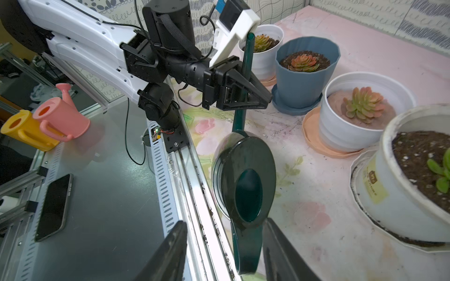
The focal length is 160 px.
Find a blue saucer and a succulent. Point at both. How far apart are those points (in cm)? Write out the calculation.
Blue saucer: pixel (282, 107), depth ≈ 44.7 cm
Succulent: pixel (364, 106), depth ≈ 27.6 cm
Gap across the image ≈ 8.6 cm
Depth gap = 44.7 - 27.6 = 17.1 cm
Total distance = √(gap across the image² + depth gap²) = √(8.6² + 17.1²) = 19.1 cm
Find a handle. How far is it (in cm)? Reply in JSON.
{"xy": [44, 124], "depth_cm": 50.0}
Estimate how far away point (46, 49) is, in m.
0.328
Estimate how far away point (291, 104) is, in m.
0.426
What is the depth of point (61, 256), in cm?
38.3
